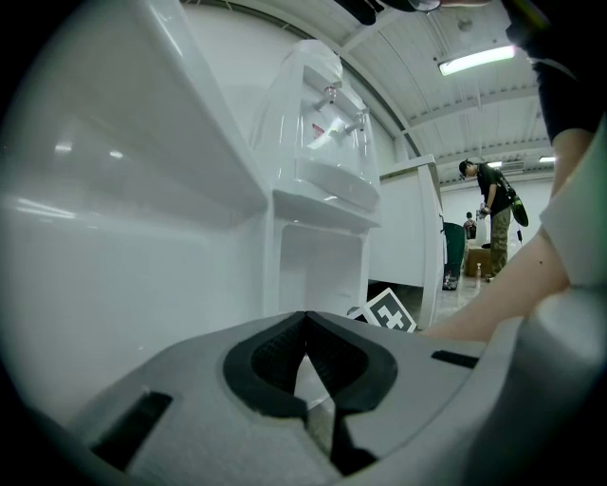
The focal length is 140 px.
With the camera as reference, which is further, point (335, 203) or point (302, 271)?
point (302, 271)

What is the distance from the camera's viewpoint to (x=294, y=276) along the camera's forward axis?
1.379ft

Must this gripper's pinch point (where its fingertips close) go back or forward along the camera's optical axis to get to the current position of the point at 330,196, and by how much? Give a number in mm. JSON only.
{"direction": "forward", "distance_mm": 98}

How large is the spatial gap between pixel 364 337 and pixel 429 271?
0.677m

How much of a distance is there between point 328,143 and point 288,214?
19.2 cm

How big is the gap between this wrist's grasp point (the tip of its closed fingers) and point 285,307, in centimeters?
32.8

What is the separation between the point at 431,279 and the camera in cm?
49.0

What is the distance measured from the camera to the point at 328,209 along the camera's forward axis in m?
0.220

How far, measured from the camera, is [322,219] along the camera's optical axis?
254 millimetres

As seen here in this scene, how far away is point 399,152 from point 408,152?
0.593 m

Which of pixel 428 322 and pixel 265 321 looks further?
pixel 428 322

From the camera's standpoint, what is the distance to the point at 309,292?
444 millimetres

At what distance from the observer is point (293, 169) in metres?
0.175

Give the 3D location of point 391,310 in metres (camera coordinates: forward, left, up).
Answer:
(0.149, -0.106, -0.084)

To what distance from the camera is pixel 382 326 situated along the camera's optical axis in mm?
130

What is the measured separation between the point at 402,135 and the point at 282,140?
3485 millimetres

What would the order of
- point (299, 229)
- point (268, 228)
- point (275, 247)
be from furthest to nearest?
point (299, 229), point (275, 247), point (268, 228)

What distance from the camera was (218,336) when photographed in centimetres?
6.5

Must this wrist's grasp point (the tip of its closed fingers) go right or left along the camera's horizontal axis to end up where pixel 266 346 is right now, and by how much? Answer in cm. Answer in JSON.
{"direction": "left", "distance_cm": 2.8}

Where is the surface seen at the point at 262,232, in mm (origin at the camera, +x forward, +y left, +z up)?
(150, 45, 11)

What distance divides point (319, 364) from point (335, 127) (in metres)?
0.424

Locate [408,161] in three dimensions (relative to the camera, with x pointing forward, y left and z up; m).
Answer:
(0.568, -0.521, 0.401)

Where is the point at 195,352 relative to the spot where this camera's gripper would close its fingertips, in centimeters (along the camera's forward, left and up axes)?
(-6.3, 5.8, 0.2)

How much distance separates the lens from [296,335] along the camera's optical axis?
90mm

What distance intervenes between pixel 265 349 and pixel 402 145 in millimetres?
3446

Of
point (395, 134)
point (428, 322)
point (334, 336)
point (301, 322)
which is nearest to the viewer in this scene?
point (334, 336)

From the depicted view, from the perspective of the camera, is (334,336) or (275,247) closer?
(334,336)
